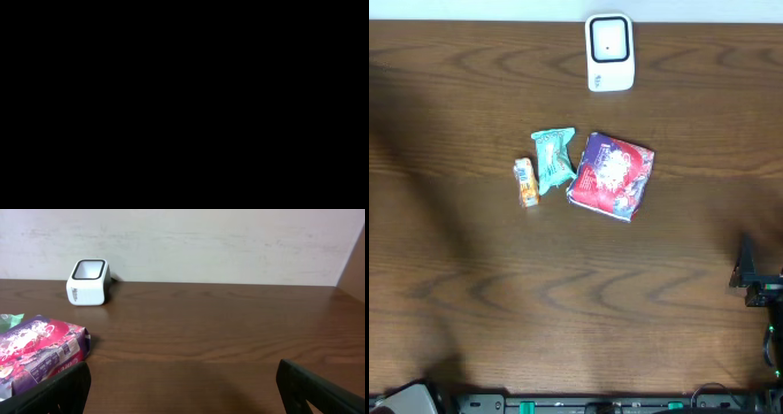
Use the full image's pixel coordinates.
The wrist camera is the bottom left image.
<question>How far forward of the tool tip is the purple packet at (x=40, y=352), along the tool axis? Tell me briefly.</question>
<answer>Around 13.2 cm to go.</answer>
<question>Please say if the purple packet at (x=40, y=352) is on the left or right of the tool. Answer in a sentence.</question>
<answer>I'd say left.</answer>
